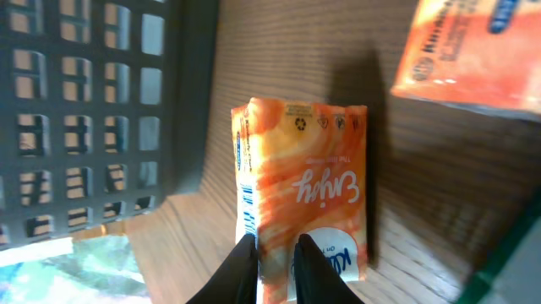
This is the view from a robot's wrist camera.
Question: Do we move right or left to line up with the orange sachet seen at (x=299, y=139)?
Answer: Looks like right.

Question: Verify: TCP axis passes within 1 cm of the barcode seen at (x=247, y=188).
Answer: No

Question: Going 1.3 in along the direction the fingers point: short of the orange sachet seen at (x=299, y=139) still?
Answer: No

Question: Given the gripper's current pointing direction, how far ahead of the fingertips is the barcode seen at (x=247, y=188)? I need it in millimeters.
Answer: Around 6 mm forward.

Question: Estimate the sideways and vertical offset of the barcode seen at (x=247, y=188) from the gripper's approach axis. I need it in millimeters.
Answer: The gripper should go 7 mm left and 21 mm up.

